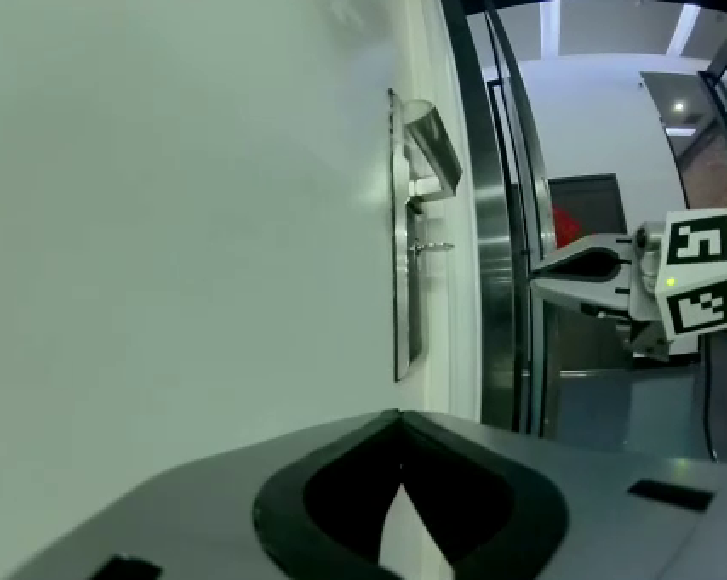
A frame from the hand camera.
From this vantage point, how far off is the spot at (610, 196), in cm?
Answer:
around 194.4 cm
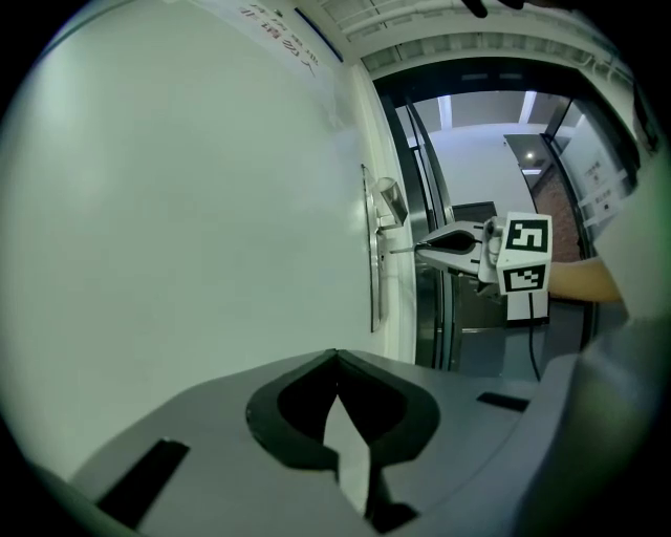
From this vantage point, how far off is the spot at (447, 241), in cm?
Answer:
around 23.0 cm
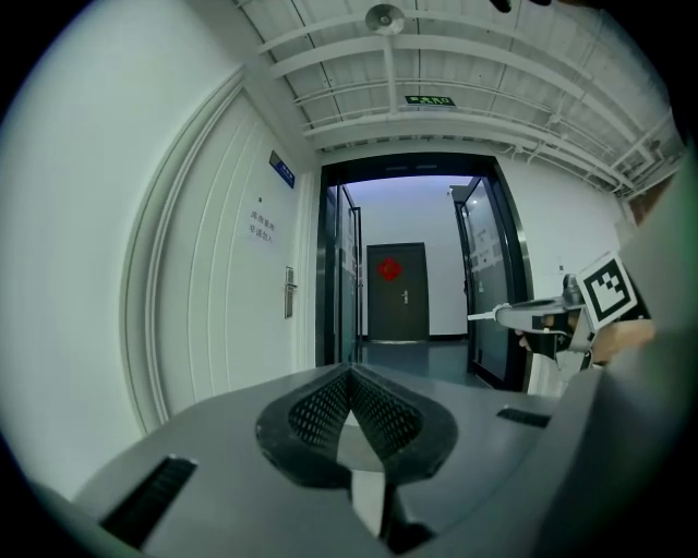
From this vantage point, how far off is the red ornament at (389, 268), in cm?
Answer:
around 357.1 cm
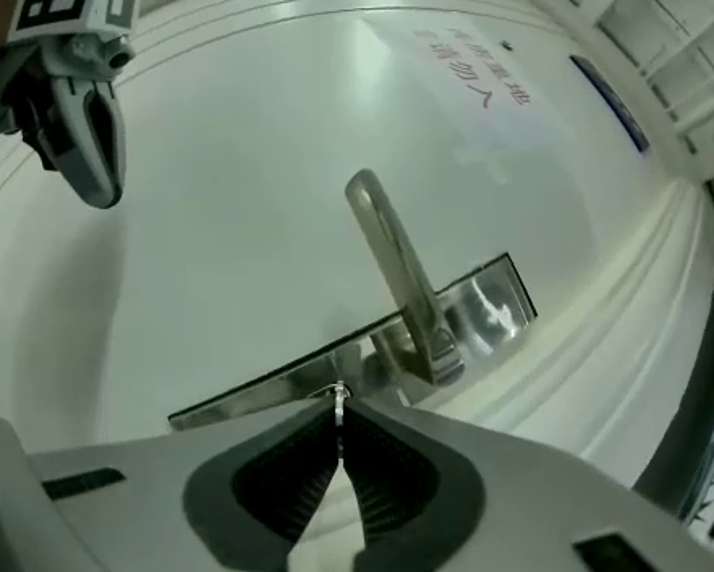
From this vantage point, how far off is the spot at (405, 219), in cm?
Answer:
around 21.5 cm
